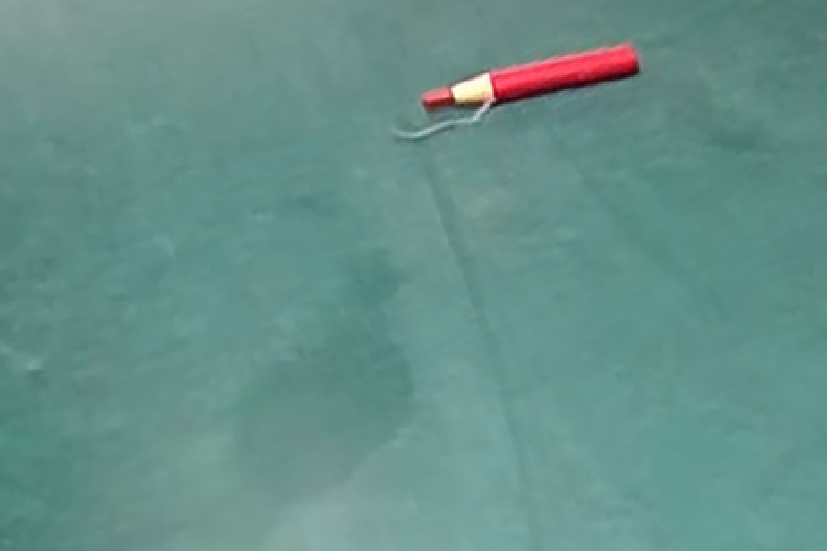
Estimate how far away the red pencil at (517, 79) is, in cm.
44.0
